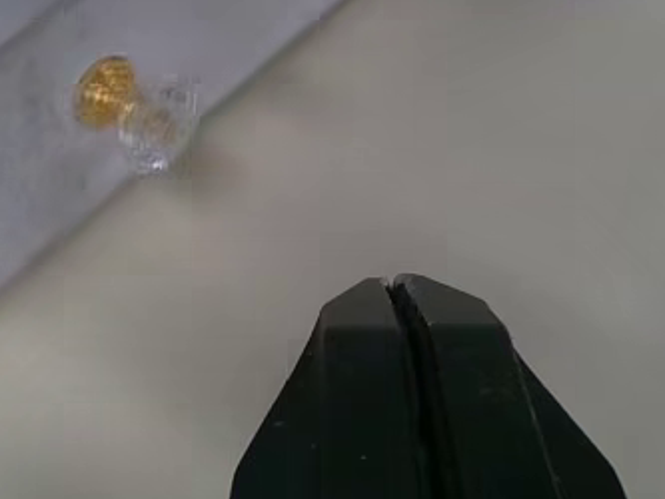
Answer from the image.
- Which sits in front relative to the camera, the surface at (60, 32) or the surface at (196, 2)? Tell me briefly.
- Looks like the surface at (60, 32).
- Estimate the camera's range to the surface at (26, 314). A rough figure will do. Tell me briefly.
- Around 15 centimeters.
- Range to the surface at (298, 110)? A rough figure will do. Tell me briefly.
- It's about 19 centimeters away.
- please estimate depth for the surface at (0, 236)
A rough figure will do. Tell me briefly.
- 14 centimeters from the camera.
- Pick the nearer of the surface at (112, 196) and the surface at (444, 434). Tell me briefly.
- I'd say the surface at (444, 434).
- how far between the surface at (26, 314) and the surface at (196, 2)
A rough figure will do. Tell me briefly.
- Approximately 7 centimeters.
